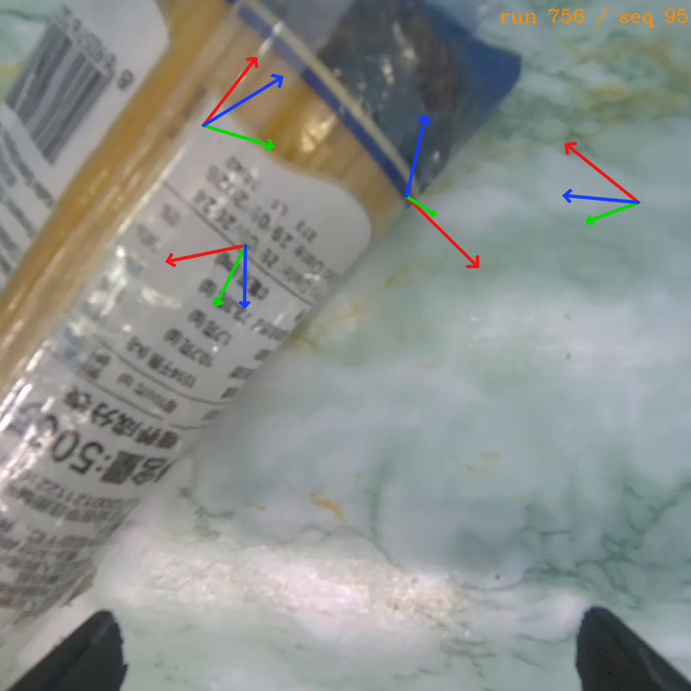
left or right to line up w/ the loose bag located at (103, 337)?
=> Left
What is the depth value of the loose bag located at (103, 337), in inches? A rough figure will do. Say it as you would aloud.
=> Three inches
